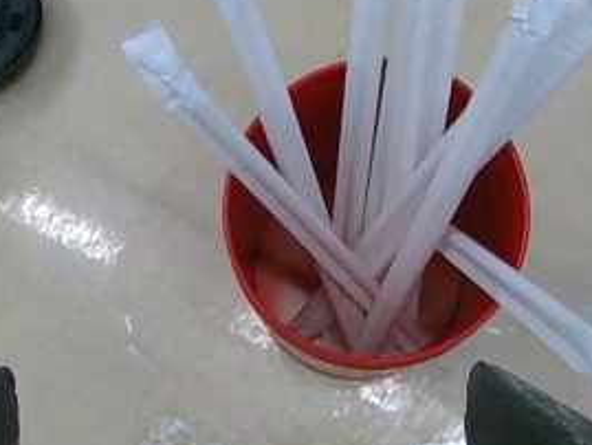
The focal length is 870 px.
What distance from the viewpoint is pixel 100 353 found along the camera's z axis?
43.8 centimetres

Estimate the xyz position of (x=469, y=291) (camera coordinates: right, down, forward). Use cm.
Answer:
(7.4, 3.0, 37.5)

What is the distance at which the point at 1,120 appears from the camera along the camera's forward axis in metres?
0.468

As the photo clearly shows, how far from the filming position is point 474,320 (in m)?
0.305

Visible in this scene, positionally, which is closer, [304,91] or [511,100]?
[511,100]

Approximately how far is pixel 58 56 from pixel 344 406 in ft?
0.799

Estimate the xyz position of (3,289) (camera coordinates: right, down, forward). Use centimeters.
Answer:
(-15.4, 3.5, 44.7)

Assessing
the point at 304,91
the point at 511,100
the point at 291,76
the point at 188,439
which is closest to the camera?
the point at 511,100

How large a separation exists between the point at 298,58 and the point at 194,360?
0.169 meters

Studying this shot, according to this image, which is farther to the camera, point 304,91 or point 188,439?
point 188,439

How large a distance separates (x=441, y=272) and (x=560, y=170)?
0.093 meters

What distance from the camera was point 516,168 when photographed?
29.8 cm

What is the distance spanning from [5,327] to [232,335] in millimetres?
119

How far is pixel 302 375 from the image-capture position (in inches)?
17.07

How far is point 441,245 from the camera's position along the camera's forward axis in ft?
1.120

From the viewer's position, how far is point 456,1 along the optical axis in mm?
268

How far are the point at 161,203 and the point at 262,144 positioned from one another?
158 mm

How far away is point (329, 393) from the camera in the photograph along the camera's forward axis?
0.431m

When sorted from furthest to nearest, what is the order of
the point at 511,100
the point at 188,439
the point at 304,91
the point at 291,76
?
the point at 291,76, the point at 188,439, the point at 304,91, the point at 511,100

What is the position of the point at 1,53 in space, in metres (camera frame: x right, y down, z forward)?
(-0.155, -0.088, 0.453)

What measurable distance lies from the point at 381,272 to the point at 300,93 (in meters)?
0.091

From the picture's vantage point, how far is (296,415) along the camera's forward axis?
0.430m

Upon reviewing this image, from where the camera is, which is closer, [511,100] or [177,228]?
[511,100]
